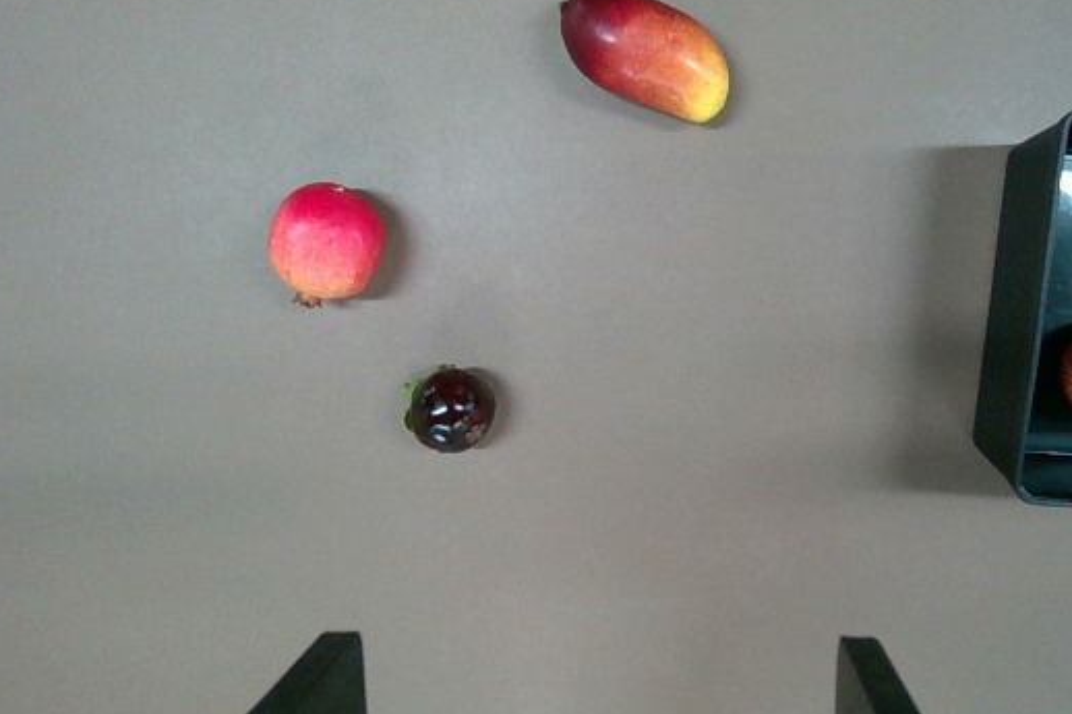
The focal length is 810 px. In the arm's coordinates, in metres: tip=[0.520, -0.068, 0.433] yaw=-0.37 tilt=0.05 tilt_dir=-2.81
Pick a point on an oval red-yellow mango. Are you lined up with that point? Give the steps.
Oval red-yellow mango: at (646, 52)
Spot straight below the gripper: (660, 386)
Error right in the picture ≈ -0.003 m
Error up in the picture ≈ 0.223 m
Picture right, in the arm's axes = (cos(yaw), sin(yaw)) = (cos(-0.37), sin(-0.37)) = (0.932, -0.362)
Picture up, in the arm's axes = (-sin(yaw), cos(yaw)) = (0.362, 0.932)
Move = error right · picture right + error up · picture up = -0.003 · (0.932, -0.362) + 0.223 · (0.362, 0.932) = (0.078, 0.209) m
New position = tip + move = (0.520, -0.068) + (0.078, 0.209) = (0.598, 0.141) m
Distance to move = √(0.078² + 0.209²) = 0.223 m
Lined up (within 0.02 m)? 0.223 ≥ 0.02, so no
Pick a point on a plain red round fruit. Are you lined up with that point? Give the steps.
Plain red round fruit: at (328, 245)
Spot straight below the gripper: (660, 386)
Error right in the picture ≈ -0.216 m
Error up in the picture ≈ 0.106 m
Picture right, in the arm's axes = (cos(yaw), sin(yaw)) = (cos(-0.37), sin(-0.37)) = (0.932, -0.362)
Picture up, in the arm's axes = (-sin(yaw), cos(yaw)) = (0.362, 0.932)
Move = error right · picture right + error up · picture up = -0.216 · (0.932, -0.362) + 0.106 · (0.362, 0.932) = (-0.163, 0.177) m
New position = tip + move = (0.520, -0.068) + (-0.163, 0.177) = (0.357, 0.109) m
Distance to move = √((-0.163)² + 0.177²) = 0.241 m
Lined up (within 0.02 m)? 0.241 ≥ 0.02, so no
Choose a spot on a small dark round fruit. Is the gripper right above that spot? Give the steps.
Small dark round fruit: at (450, 410)
Spot straight below the gripper: (660, 386)
Error right in the picture ≈ -0.145 m
Error up in the picture ≈ -0.008 m
Picture right, in the arm's axes = (cos(yaw), sin(yaw)) = (cos(-0.37), sin(-0.37)) = (0.932, -0.362)
Picture up, in the arm's axes = (-sin(yaw), cos(yaw)) = (0.362, 0.932)
Move = error right · picture right + error up · picture up = -0.145 · (0.932, -0.362) + (-0.008) · (0.362, 0.932) = (-0.138, 0.045) m
New position = tip + move = (0.520, -0.068) + (-0.138, 0.045) = (0.382, -0.023) m
Distance to move = √((-0.138)² + 0.045²) = 0.145 m
Lined up (within 0.02 m)? 0.145 ≥ 0.02, so no
